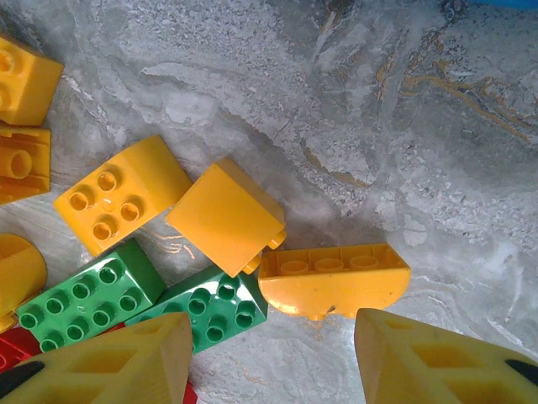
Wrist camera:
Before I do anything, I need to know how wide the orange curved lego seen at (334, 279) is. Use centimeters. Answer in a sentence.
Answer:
Side to side, the width of the orange curved lego seen at (334, 279) is about 3.1 cm.
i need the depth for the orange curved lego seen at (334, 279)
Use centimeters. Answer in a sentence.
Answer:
Relative to the camera, the orange curved lego seen at (334, 279) sits at a depth of 13.6 cm.
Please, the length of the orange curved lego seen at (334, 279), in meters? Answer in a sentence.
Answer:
Tip to tip, the orange curved lego seen at (334, 279) measures about 0.063 m.
